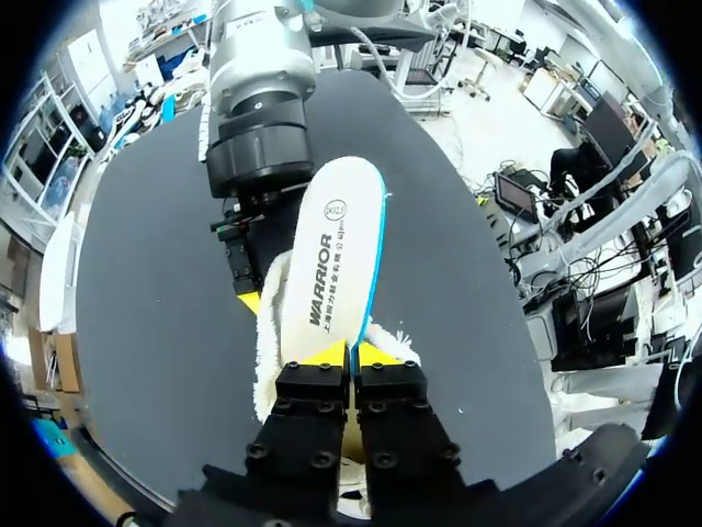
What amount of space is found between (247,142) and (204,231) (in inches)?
7.48

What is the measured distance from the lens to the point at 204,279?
22.0 cm

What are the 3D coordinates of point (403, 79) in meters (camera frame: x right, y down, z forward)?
(0.288, -1.035, 1.029)

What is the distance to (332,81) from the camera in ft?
1.207

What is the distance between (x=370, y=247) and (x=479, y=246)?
209 mm

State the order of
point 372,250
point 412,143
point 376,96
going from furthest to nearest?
point 376,96 > point 412,143 > point 372,250

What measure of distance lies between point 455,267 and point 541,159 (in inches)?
97.11

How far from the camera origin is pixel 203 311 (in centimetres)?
20.8

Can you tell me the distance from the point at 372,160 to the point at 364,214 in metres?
0.208

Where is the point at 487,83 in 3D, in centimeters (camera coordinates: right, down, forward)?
(180.2, -234.0, 205.1)

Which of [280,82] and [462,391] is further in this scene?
[462,391]

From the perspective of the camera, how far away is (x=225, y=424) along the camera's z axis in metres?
0.168

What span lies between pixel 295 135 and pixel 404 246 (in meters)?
0.172

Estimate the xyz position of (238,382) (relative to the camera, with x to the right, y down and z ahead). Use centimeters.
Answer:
(-11.5, 12.4, 18.7)

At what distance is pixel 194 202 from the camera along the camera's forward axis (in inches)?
9.95

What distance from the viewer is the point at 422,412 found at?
0.063 m

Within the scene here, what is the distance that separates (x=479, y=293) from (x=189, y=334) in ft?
1.083

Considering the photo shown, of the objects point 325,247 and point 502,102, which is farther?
point 502,102

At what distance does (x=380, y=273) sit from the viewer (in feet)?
0.779

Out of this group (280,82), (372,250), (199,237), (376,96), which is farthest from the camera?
(376,96)

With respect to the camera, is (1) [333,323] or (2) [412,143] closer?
(1) [333,323]

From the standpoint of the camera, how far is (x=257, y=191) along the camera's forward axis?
129 millimetres

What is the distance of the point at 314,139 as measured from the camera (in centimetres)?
29.9
